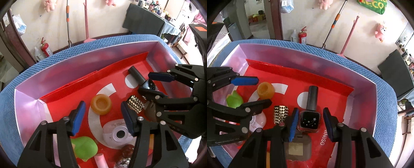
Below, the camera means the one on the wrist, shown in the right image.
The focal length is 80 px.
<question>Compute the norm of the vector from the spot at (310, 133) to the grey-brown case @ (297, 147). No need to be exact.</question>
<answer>3 cm</answer>
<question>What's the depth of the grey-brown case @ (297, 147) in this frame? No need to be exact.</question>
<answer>9 cm</answer>
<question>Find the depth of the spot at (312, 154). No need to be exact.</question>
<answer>10 cm</answer>
